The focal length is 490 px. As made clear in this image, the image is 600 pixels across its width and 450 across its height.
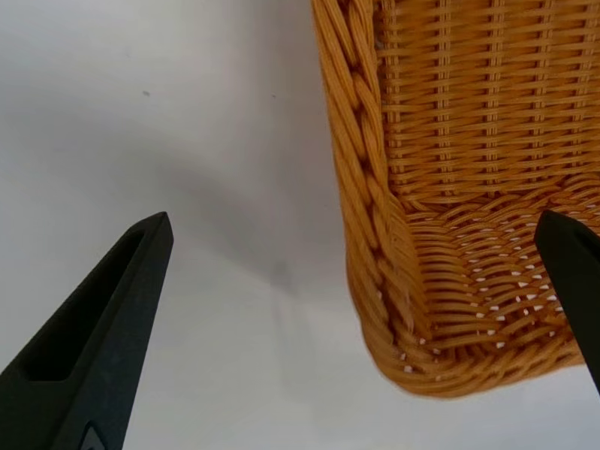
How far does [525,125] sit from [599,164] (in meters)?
0.05

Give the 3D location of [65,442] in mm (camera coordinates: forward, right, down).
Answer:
(67, -32, 30)

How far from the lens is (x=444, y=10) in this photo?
0.661ft

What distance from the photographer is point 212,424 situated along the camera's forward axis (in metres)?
0.24

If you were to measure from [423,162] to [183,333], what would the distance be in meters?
0.14

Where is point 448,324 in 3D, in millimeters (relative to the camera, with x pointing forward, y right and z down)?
(168, 53, 36)

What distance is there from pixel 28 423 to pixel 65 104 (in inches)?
6.21

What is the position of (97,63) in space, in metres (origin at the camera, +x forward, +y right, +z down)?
(0.193, -0.078, -0.062)

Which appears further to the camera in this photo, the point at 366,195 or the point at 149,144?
the point at 149,144

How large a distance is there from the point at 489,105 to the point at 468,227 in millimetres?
56

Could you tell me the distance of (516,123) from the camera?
220 millimetres

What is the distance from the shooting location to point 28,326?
0.704 feet

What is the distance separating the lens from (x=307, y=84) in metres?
0.21

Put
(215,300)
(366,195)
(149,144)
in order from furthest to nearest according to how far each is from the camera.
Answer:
(215,300) → (149,144) → (366,195)

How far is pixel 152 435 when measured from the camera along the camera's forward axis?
24.0cm

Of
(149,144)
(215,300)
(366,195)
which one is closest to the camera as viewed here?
(366,195)

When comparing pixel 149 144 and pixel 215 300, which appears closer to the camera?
pixel 149 144

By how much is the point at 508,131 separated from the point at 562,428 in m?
0.20

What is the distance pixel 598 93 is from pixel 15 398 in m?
0.25

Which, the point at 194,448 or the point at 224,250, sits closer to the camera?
the point at 224,250

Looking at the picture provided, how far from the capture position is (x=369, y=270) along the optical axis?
149 mm

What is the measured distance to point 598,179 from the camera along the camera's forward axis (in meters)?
0.23

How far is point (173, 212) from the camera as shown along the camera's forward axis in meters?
0.21
